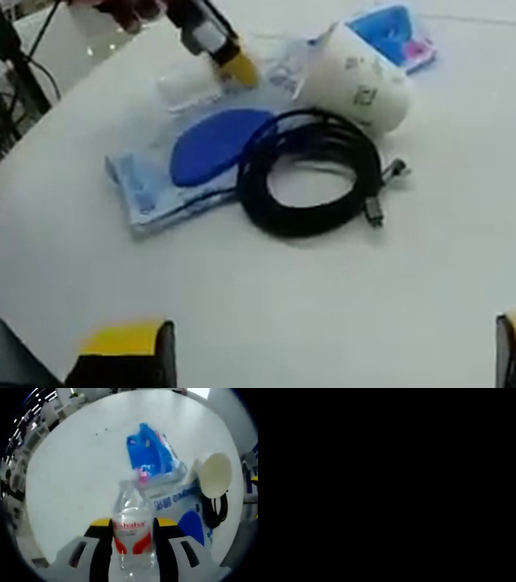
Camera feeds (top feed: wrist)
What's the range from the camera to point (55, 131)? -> 0.506 m
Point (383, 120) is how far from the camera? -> 0.280 m
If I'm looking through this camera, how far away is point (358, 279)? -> 0.224 m
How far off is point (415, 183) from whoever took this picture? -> 0.260 m
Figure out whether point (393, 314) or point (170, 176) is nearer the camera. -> point (393, 314)
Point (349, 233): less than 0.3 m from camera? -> yes
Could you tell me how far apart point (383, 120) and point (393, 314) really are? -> 0.152 m
